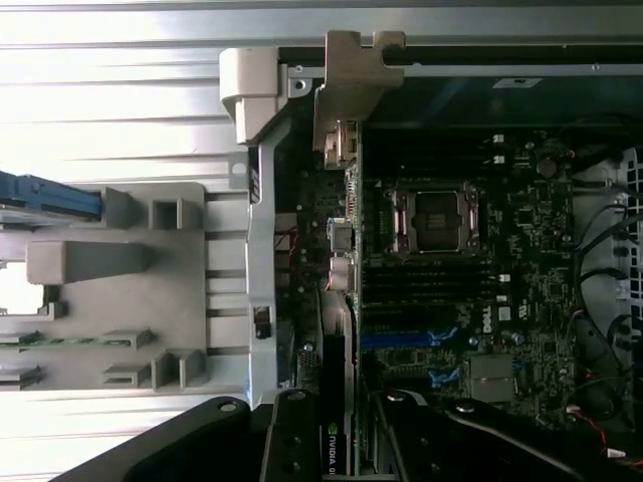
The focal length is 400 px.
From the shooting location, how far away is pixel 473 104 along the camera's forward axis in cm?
33.1

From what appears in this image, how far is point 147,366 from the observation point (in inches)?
15.63

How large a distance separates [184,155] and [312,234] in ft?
0.519

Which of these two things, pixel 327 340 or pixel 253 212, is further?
pixel 253 212

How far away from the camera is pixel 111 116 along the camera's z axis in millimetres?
408

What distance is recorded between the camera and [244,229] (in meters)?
0.409

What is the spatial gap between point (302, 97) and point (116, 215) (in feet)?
0.774

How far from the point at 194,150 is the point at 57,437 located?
32.9 cm

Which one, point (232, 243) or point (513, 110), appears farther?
point (232, 243)

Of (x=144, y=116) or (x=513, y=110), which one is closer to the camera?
(x=513, y=110)

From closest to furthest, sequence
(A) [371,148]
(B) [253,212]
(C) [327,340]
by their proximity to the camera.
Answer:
1. (C) [327,340]
2. (B) [253,212]
3. (A) [371,148]

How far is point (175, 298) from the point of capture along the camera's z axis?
40.3 cm

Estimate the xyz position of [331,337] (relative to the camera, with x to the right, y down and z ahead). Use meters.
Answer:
(0.004, 0.032, 0.136)

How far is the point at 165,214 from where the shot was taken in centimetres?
37.4

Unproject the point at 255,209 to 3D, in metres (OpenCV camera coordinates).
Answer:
(-0.042, -0.023, 0.256)

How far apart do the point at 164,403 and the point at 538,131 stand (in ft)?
1.548

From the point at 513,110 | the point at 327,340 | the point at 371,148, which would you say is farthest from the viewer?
the point at 371,148

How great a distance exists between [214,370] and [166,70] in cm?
31.5

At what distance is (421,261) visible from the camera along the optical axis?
0.391 meters

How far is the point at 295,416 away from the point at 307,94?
20.4cm

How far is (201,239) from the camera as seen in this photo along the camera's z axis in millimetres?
405

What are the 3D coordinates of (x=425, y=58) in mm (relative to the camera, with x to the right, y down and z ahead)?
(66, -117, 246)

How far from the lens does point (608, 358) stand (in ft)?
1.266
